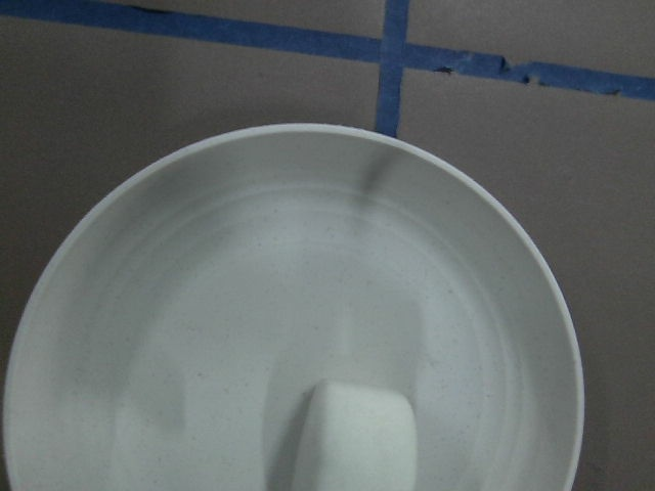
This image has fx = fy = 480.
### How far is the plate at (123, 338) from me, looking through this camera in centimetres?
19.9 cm from the camera.

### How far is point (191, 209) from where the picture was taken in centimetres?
19.7 cm, roughly.

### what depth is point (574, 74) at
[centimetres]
The depth is 22.1 cm.

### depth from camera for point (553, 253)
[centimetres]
Point (553, 253) sits about 22.0 cm away.

